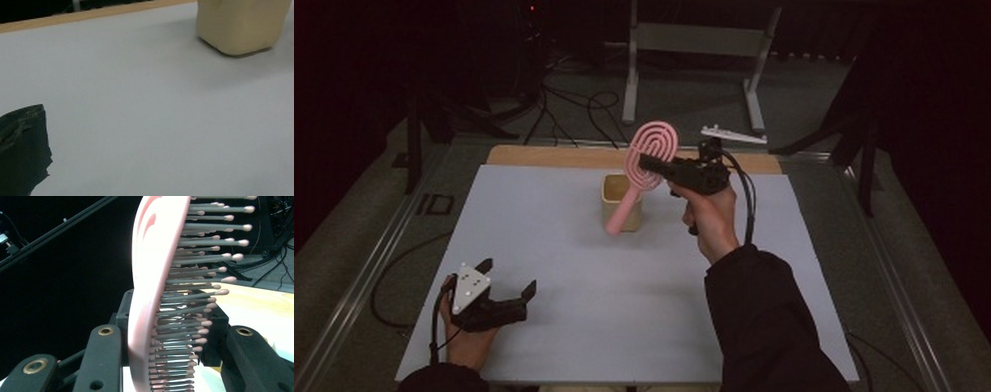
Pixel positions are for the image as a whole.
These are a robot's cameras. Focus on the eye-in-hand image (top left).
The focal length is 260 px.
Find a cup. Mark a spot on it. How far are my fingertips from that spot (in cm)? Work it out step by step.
Where the fingertips would meet: at (174, 123), depth ≈ 11.4 cm
Cup: at (245, 5), depth ≈ 25.5 cm
Forward = object depth - fingertip depth = 25.5 - 11.4 = 14.1 cm
Right of the fingertips ≈ 8.3 cm
Down from the fingertips ≈ -10.8 cm
Total distance = √(forward² + right² + down²) = √(14.1² + 8.3² + (-10.8)²) = 19.6 cm
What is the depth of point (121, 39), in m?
0.340
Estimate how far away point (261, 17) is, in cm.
27.1
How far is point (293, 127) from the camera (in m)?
0.212
